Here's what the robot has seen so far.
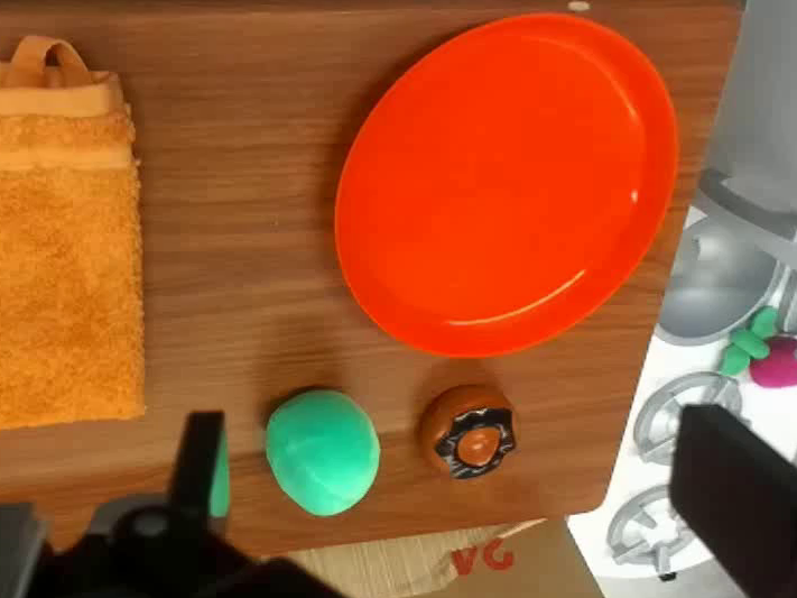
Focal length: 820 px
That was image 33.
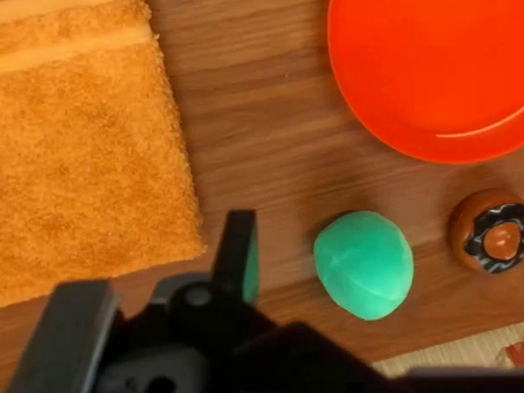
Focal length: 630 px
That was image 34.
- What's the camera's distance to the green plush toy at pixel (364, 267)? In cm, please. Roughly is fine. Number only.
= 39
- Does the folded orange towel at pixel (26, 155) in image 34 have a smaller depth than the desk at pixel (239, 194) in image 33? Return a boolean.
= True
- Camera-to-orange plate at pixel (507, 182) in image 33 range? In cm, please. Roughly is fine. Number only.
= 44
